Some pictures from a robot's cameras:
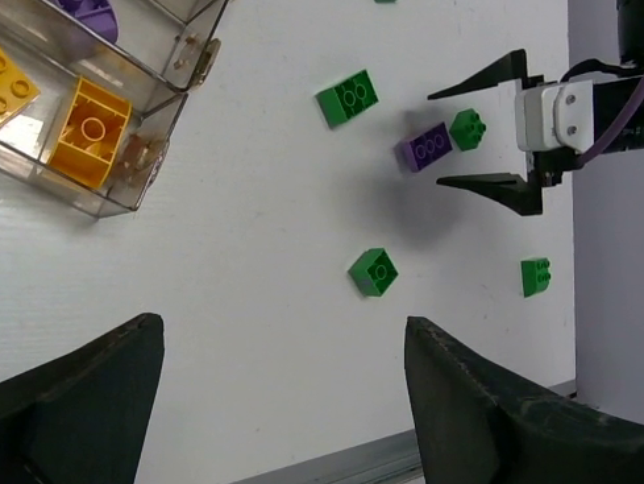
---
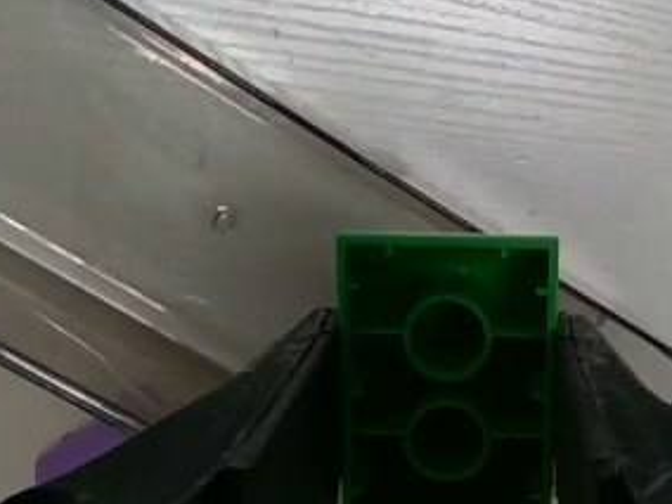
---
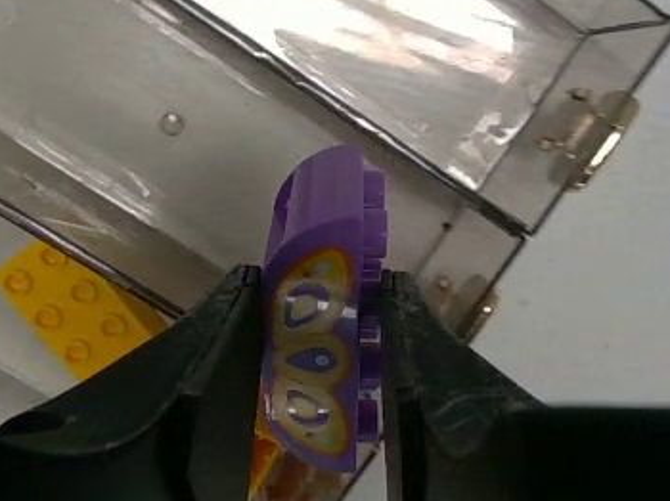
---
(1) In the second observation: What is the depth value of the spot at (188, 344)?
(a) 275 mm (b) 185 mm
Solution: a
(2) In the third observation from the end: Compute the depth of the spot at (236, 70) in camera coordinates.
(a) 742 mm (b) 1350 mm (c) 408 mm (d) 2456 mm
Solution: c
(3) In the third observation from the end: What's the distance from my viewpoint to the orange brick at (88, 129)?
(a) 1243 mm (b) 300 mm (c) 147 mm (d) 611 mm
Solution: b
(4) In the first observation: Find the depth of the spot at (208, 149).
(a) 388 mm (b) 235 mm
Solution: a
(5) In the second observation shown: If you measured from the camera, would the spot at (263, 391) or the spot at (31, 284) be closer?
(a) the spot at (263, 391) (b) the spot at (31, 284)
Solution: a
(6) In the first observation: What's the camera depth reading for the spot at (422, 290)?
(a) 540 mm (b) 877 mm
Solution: a
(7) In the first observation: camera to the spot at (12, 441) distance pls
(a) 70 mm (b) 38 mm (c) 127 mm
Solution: a
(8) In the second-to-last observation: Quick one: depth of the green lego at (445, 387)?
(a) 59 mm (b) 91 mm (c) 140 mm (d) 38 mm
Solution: c
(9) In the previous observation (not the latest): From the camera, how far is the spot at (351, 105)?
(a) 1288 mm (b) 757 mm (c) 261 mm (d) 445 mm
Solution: c
